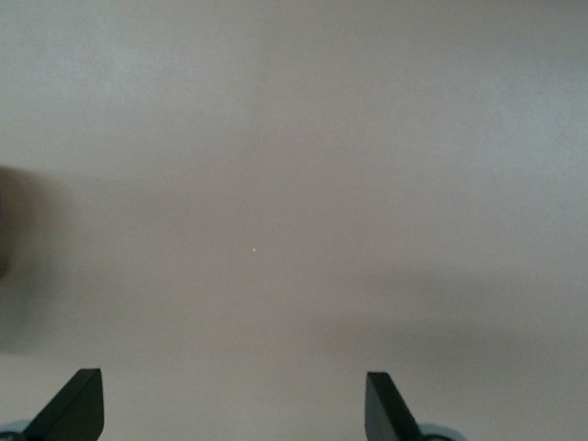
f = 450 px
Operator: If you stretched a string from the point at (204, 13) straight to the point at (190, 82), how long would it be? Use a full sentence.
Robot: As the crow flies, the point at (204, 13) to the point at (190, 82) is 3.3 inches.
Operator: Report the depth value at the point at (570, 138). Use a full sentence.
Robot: The point at (570, 138) has a depth from the camera of 22.5 inches.
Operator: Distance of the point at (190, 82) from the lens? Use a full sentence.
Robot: The image puts the point at (190, 82) at a depth of 21.3 inches.
